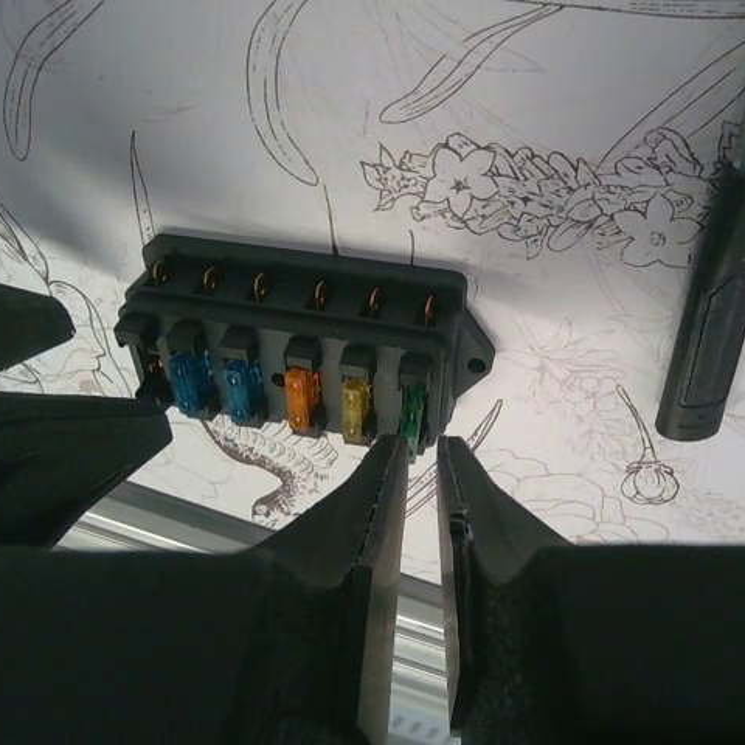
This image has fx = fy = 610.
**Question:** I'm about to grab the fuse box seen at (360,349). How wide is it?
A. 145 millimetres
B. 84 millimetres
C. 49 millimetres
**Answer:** C

